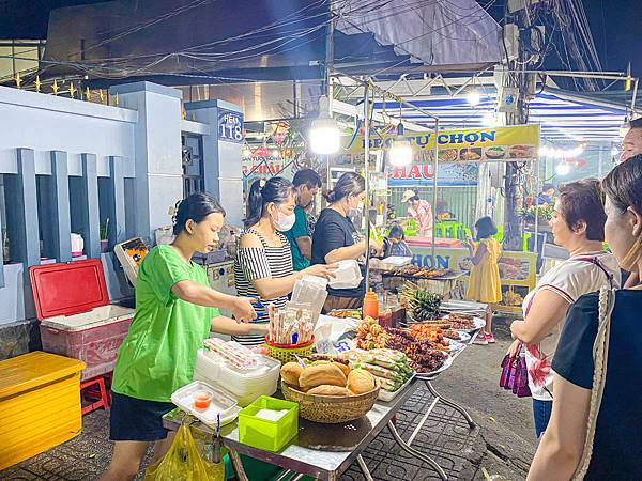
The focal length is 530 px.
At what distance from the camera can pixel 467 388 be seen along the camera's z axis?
17.2 feet

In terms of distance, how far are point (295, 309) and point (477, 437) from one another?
234 centimetres

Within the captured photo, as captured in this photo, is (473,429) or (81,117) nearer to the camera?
(473,429)

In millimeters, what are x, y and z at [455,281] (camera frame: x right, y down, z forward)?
(2032, 624, 7957)

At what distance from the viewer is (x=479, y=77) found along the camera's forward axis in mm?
8680

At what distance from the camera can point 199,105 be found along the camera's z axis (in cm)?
684

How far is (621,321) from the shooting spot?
4.42 feet

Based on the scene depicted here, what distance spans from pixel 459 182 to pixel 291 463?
1631 cm

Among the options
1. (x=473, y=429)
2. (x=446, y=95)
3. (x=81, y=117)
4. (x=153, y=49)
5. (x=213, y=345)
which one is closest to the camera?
(x=213, y=345)

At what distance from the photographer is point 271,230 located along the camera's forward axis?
136 inches

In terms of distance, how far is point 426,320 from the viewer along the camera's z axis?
3.75 m

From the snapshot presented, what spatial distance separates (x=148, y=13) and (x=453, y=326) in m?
6.84

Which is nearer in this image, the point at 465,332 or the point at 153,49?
the point at 465,332

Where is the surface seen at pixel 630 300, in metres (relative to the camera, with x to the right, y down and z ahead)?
(0.80, 0.16, 1.36)

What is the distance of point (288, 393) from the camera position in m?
2.10

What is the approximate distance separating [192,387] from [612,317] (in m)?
1.65

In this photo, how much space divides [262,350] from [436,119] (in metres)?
4.67

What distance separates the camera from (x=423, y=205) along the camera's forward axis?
11.8 meters

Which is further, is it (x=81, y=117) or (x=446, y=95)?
(x=446, y=95)

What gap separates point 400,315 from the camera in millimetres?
3680

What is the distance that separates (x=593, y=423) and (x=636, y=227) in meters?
0.54

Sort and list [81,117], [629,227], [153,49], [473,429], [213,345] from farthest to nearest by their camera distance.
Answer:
[153,49]
[81,117]
[473,429]
[213,345]
[629,227]

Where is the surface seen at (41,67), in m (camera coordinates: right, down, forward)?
(-4.67, -2.89, 8.78)
